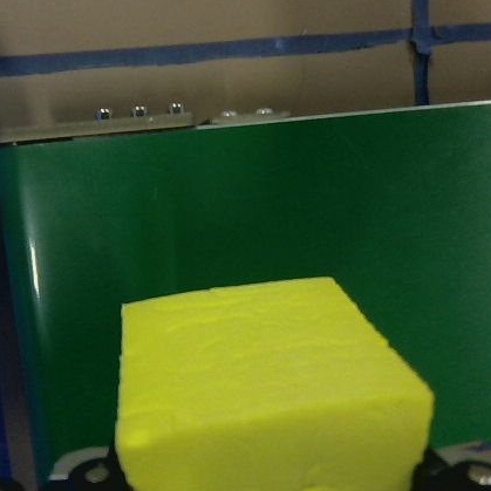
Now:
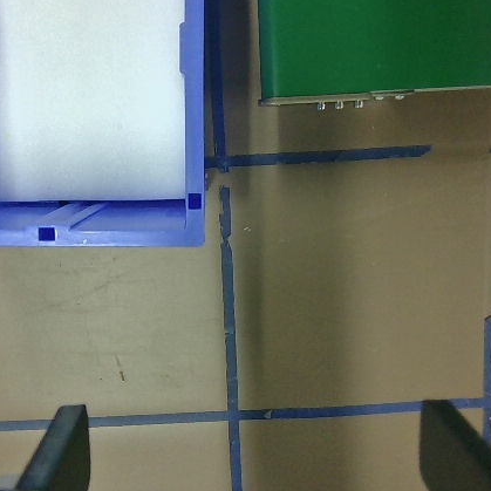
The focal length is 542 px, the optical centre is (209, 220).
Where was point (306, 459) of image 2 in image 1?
out of view
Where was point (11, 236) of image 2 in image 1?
out of view
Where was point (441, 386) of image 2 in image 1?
out of view
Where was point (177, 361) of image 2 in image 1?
out of view
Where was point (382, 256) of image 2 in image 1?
out of view
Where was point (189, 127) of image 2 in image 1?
out of view
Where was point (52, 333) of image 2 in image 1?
out of view
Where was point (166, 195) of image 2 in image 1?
out of view
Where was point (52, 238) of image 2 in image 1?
out of view
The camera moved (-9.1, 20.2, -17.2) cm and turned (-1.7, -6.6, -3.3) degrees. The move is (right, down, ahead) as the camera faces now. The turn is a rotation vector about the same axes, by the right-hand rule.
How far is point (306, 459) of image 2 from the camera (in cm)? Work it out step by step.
Same point in image 1: out of view, so can't triangulate
Estimated depth ≈ 52.0 cm
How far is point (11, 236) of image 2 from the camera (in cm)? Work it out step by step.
Same point in image 1: out of view, so can't triangulate
Estimated depth ≈ 34.8 cm
